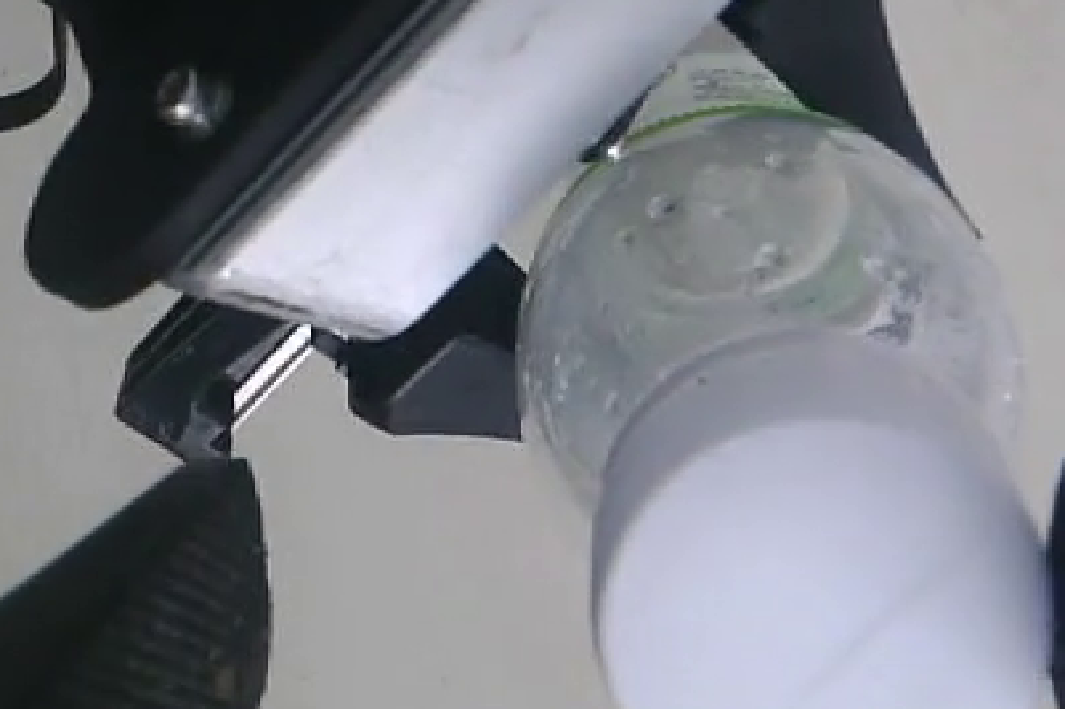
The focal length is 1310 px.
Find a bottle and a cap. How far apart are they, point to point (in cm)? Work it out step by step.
Bottle: at (771, 373), depth ≈ 11.7 cm
Cap: at (824, 609), depth ≈ 11.0 cm
Offset across the image ≈ 1.9 cm
Depth offset = 11.7 - 11.0 = 0.7 cm
Total distance = √(offset across the image² + depth offset²) = √(1.9² + 0.7²) = 2.0 cm
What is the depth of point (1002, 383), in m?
0.157
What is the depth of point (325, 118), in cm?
11.3
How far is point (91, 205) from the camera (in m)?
0.120
